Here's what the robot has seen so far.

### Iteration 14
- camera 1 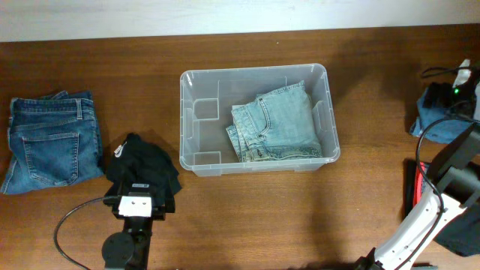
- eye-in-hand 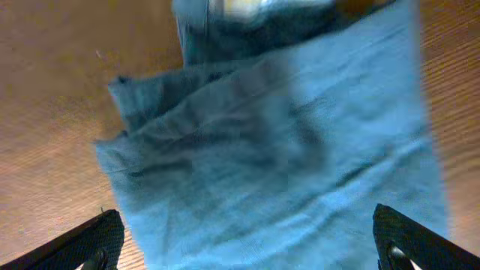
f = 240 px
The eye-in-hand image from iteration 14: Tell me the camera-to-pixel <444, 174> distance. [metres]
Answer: 0.159 m

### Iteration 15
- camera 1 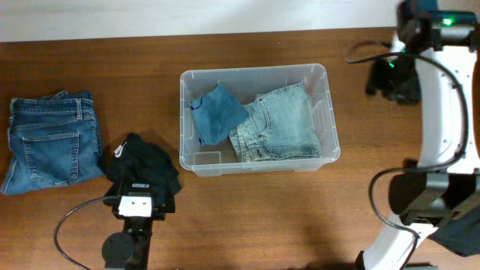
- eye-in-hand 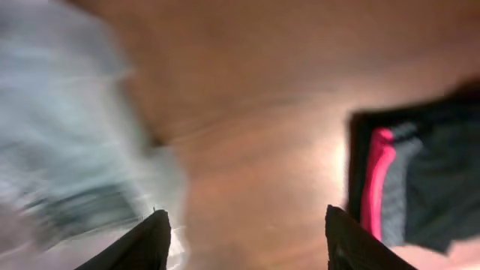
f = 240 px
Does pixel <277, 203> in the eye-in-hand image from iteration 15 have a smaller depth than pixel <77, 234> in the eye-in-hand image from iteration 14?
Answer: No
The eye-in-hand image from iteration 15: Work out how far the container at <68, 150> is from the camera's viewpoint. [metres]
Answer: 0.327 m

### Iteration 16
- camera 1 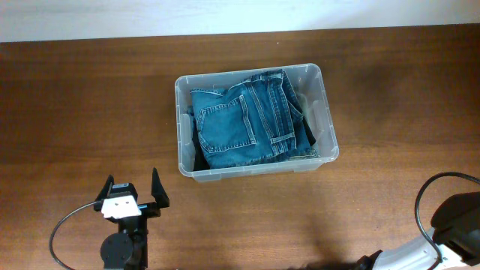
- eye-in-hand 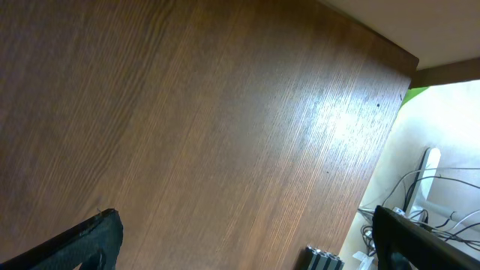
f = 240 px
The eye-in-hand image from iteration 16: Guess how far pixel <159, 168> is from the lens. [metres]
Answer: 0.340 m
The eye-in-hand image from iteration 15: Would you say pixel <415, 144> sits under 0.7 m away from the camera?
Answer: Yes
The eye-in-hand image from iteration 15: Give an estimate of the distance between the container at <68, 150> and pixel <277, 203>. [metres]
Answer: 0.302 m
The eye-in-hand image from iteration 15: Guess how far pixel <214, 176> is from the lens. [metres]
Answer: 0.345 m
